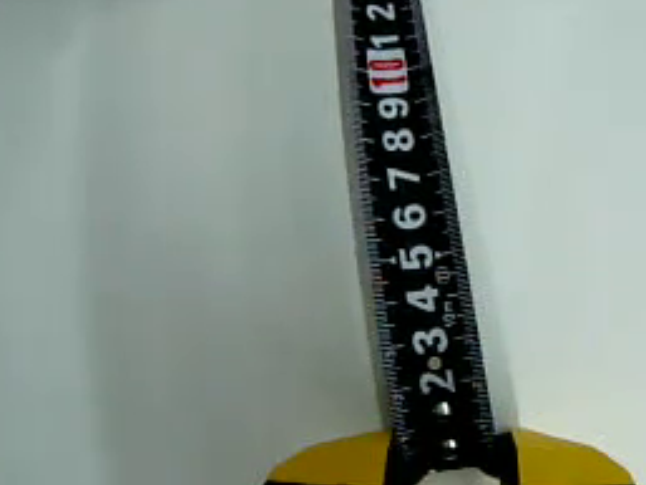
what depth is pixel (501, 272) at 13.2 cm.
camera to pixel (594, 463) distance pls 8.2 cm.
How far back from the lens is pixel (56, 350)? 16.4 cm.
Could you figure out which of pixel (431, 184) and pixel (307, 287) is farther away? Pixel (307, 287).
